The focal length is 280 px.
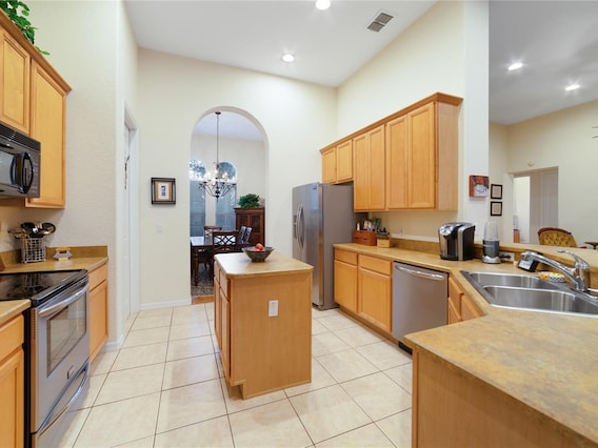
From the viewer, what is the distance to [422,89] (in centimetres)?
313

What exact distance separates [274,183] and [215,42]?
1969 millimetres

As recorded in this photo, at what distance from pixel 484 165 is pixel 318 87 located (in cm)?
298

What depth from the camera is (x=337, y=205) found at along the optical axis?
3.71 m

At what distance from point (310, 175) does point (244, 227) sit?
2.08 metres

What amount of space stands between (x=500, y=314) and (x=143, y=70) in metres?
4.55

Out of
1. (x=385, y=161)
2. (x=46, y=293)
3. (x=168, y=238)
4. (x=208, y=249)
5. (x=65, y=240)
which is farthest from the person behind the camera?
(x=208, y=249)

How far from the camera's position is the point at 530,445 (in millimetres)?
612

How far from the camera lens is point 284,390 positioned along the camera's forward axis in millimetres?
2017

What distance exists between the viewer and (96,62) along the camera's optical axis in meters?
2.58

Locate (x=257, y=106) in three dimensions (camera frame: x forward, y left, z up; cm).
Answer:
(424, 62, 178)

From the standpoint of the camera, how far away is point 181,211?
384 centimetres

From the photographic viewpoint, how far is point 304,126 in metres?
4.53

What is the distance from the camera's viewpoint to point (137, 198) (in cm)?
359

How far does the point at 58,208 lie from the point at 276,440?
2552 millimetres

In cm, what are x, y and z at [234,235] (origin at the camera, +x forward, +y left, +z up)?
(520, 119, -21)

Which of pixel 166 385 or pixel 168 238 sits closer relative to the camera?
pixel 166 385

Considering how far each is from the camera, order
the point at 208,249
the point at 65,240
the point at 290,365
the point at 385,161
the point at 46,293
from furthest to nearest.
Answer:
the point at 208,249 → the point at 385,161 → the point at 65,240 → the point at 290,365 → the point at 46,293

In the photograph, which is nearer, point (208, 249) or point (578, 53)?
point (578, 53)

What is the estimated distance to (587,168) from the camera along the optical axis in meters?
4.79

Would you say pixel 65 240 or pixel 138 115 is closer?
pixel 65 240

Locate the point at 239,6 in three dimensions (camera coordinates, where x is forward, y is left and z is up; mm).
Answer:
(2983, 630, 2318)

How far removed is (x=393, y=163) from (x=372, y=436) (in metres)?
2.50
